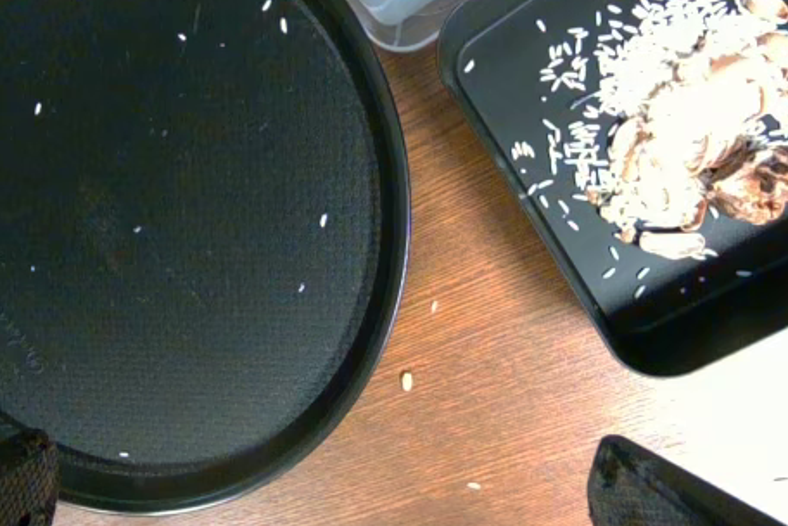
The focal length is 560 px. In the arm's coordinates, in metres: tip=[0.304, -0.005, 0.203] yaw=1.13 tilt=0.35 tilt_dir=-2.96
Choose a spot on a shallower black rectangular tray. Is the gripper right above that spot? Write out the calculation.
Shallower black rectangular tray: at (679, 312)
Where the gripper would land: (400, 271)
Offset right in the image ≈ 0.134 m
Offset up in the image ≈ -0.016 m
Image right, in the arm's axes = (cos(yaw), sin(yaw)) = (cos(1.13), sin(1.13)) = (0.427, 0.904)
Image up, in the arm's axes = (-sin(yaw), cos(yaw)) = (-0.904, 0.427)
Move = offset right × image right + offset up × image up = 0.134 × (0.427, 0.904) + (-0.016) × (-0.904, 0.427) = (0.072, 0.114) m
Goal = tip + move = (0.304, -0.005) + (0.072, 0.114) = (0.376, 0.109) m
Length of the move = √(0.072² + 0.114²) = 0.135 m
Lined up (within 0.02 m)? 0.135 ≥ 0.02, so no
